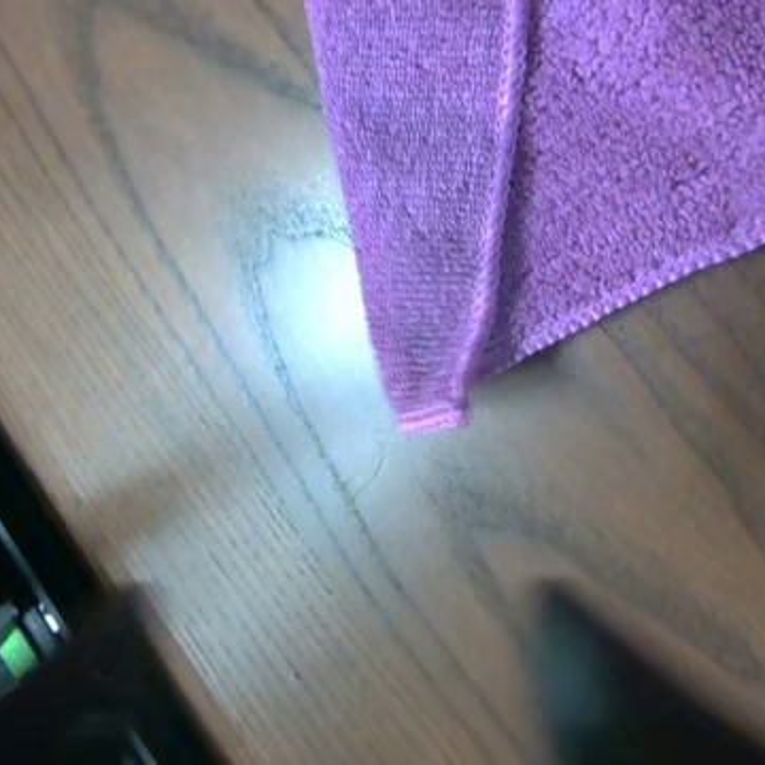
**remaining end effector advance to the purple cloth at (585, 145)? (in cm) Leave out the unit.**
7.6

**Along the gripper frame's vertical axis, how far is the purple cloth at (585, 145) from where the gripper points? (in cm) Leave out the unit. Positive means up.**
5.6

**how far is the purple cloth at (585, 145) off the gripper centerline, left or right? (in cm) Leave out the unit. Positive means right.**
5.1

